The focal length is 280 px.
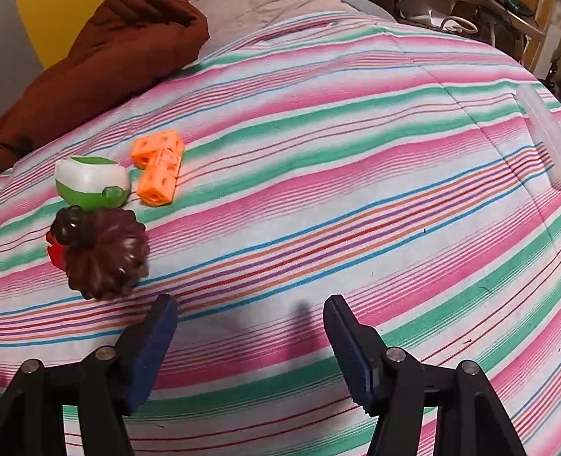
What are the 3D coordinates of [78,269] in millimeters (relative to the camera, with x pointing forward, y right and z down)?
(134, -122, 26)

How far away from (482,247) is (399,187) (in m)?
0.08

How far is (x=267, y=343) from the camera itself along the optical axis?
14.3 cm

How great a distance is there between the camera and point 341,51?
0.876ft

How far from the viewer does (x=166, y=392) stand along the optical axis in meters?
0.13

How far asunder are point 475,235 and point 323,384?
5.60 inches

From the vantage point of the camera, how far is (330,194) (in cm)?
18.4

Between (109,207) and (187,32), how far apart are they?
0.643 ft

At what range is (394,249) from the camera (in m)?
0.16

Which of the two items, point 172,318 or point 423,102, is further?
point 423,102

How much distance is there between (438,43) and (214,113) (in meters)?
0.34

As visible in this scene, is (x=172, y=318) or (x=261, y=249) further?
(x=261, y=249)

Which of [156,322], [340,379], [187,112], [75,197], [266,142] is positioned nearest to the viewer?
[156,322]

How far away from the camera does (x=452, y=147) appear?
19.8 cm

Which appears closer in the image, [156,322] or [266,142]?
[156,322]

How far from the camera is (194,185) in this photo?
0.20m

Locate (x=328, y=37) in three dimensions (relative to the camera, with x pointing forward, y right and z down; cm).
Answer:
(28.5, 6.8, -23.9)

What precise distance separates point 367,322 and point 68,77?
37.5 cm

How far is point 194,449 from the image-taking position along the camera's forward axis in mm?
112

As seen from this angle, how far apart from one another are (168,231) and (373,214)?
13.9 centimetres

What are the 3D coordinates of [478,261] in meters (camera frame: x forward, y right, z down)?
(0.152, 0.137, 0.023)

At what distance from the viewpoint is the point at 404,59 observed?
259 mm

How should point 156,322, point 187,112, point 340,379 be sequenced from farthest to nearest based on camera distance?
point 187,112, point 340,379, point 156,322
